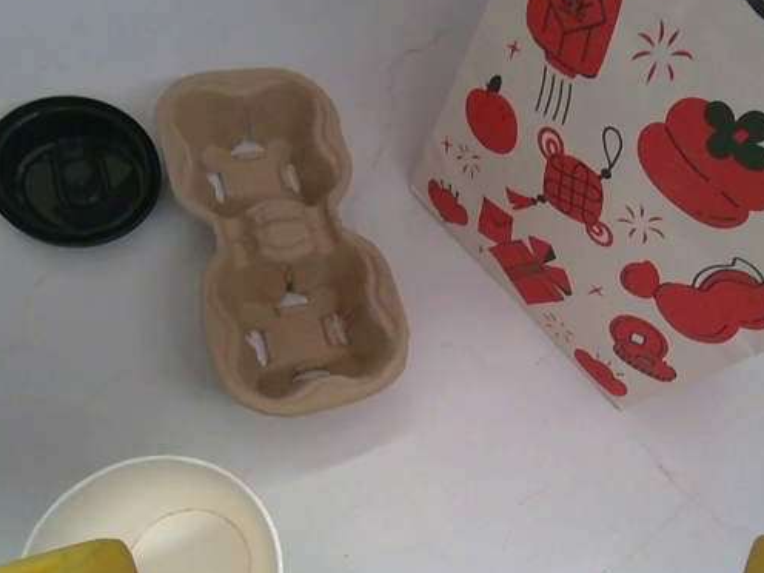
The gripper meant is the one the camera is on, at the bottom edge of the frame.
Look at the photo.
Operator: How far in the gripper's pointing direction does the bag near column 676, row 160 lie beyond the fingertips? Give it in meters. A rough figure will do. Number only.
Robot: 0.18
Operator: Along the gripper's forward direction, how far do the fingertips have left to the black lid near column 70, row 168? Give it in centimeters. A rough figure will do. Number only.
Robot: 29
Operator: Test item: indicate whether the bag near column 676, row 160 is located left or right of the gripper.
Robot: right
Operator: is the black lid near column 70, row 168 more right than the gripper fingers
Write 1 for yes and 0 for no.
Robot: 0
